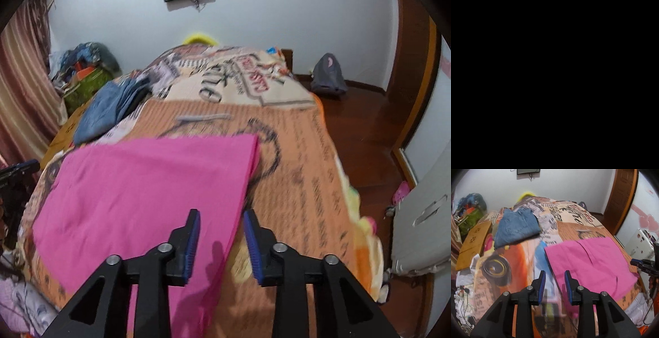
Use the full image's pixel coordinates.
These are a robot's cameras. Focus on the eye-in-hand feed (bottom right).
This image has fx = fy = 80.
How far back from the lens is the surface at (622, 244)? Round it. 107cm
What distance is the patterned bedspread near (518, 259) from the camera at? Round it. 26cm
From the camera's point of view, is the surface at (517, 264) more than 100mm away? Yes
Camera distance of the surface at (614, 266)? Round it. 18cm
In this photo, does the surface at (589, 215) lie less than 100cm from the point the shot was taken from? Yes
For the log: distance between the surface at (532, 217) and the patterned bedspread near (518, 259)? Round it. 23cm
